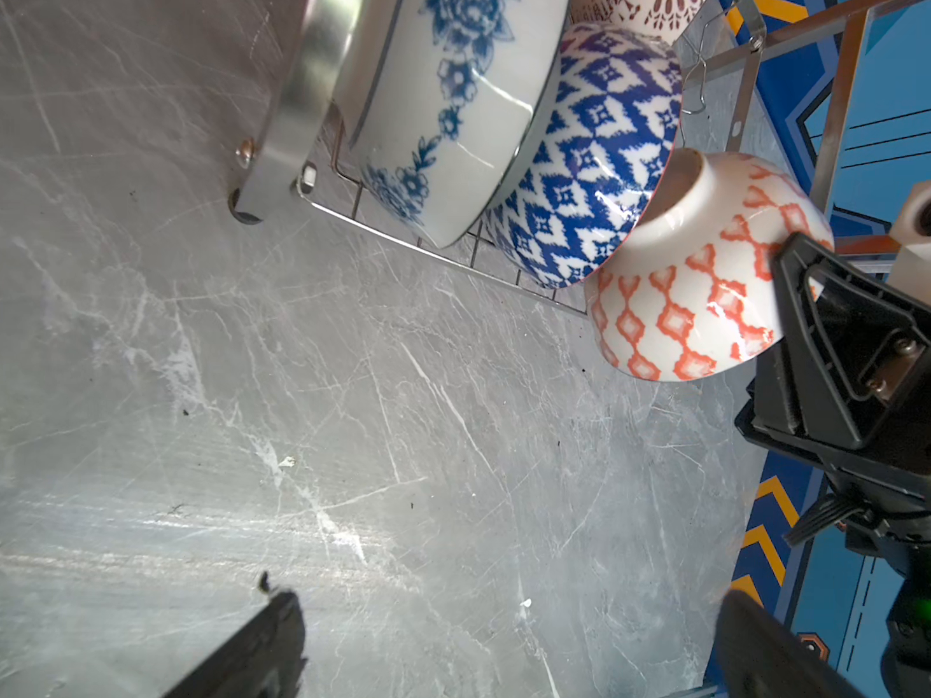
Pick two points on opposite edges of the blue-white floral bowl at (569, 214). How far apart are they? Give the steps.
Physical size ≈ 4.8 cm
Edges: (544, 138), (655, 187)
Size in pixels = sqrt((655 - 544)^2 + (187 - 138)^2) = 121 px
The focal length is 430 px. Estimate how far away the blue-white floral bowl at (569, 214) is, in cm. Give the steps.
Depth = focal length * physical size / size in pixels = 430 * 4.8 / 121 = 17.1 cm
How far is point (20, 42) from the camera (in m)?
0.16
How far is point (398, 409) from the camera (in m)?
0.28
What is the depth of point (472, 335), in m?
0.31
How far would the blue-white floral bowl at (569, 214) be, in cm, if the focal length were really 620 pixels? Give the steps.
Depth = focal length * physical size / size in pixels = 620 * 4.8 / 121 = 24.6 cm
